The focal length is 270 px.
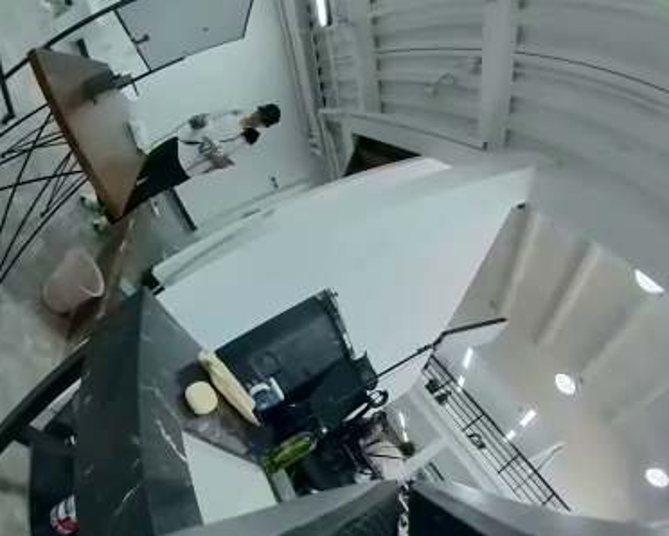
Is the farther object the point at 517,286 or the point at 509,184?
the point at 517,286

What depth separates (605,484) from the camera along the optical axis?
280.4 centimetres

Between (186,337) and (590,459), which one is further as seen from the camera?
(590,459)

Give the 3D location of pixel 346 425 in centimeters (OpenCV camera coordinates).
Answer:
(5.0, 122.3, 189.6)

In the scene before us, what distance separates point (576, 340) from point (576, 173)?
222.72 inches

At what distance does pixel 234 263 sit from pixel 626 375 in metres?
7.11

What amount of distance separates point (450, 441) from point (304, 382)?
525.9cm

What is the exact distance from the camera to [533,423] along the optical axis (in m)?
4.59

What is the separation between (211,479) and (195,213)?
4.70 metres

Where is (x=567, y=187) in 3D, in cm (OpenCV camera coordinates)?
(133.7, -58.2, 129.7)

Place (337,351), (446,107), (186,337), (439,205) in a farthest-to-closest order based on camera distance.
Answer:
(446,107)
(337,351)
(439,205)
(186,337)

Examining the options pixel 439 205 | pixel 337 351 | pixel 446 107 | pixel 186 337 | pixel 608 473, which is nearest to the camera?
pixel 186 337

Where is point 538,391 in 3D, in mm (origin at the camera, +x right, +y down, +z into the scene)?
(5057, 2866, 5004)

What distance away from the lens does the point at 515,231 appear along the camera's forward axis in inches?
214.57

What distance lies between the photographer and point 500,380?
5.63 m

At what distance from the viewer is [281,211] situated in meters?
1.88

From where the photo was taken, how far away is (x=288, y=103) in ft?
13.50

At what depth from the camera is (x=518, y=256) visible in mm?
5635

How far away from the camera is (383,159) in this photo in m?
3.21

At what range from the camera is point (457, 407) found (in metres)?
5.54

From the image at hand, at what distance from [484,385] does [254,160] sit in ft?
22.86

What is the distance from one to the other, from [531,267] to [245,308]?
6654mm

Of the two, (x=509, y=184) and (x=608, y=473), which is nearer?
(x=509, y=184)
